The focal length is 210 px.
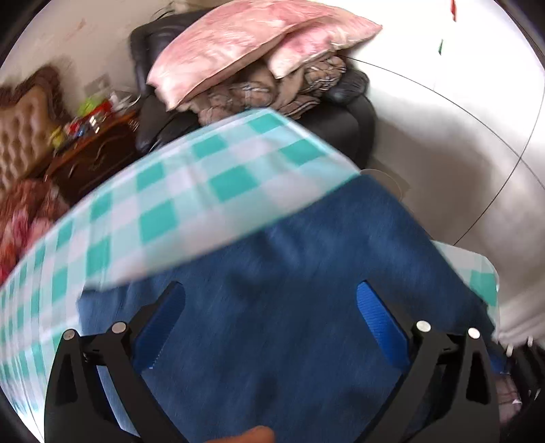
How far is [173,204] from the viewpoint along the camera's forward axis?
0.252 m

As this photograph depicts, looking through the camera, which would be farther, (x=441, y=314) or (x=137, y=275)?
(x=137, y=275)

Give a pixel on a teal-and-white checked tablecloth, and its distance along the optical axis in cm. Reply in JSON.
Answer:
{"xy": [176, 201], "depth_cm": 25.5}

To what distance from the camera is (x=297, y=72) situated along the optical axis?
0.537m

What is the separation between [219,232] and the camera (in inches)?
8.67

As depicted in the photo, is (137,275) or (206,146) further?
(206,146)

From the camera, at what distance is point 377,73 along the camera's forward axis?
1.991 ft

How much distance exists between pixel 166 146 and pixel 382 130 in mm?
850

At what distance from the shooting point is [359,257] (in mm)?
143

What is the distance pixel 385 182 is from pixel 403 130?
0.266 metres

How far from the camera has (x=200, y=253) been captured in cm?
20.8

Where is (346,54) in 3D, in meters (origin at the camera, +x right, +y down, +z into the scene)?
(0.329, -0.747, 0.656)

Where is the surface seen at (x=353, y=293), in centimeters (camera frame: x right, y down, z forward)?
(5.7, 5.0, 13.4)

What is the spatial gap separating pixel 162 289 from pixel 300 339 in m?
0.108

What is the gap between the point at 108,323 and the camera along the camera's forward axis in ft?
0.395

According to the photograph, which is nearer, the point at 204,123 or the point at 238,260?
the point at 238,260

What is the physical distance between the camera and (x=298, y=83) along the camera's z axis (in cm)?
55.8

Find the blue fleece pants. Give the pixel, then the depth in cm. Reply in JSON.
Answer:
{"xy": [289, 265], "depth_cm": 14.7}

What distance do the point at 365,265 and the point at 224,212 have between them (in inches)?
6.39
